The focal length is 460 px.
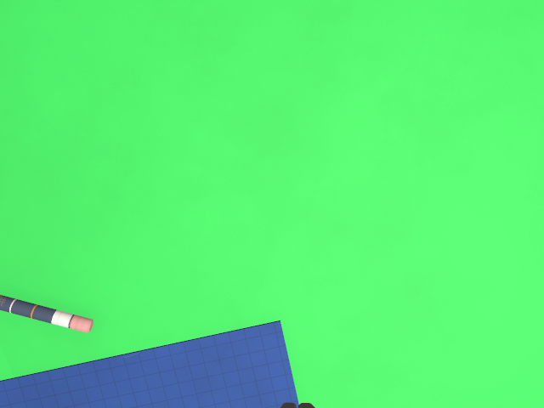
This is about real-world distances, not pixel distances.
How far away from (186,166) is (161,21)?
0.264 ft

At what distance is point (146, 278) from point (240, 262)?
2.22 inches

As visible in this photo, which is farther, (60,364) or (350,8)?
(60,364)

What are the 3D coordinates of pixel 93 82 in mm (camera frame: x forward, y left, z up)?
(257, 99, 68)

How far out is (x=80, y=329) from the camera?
10.57 inches

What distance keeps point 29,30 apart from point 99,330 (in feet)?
0.576

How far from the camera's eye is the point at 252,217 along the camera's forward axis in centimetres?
27.0

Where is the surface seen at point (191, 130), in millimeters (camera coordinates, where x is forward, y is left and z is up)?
(262, 46, 42)

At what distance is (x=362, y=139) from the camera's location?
0.871 ft

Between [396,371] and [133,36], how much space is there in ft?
0.824

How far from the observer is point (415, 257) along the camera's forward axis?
0.276 m

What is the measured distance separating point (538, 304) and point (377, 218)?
114mm

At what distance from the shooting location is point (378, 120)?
0.866 ft

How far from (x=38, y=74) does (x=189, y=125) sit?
0.286 feet

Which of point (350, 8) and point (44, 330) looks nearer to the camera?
point (350, 8)

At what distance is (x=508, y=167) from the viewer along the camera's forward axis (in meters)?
0.270

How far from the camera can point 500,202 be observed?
0.895 ft

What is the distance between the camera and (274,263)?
27.4 centimetres

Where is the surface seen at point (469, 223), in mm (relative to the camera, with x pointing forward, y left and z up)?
(274, -118, -12)

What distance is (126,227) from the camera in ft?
0.882
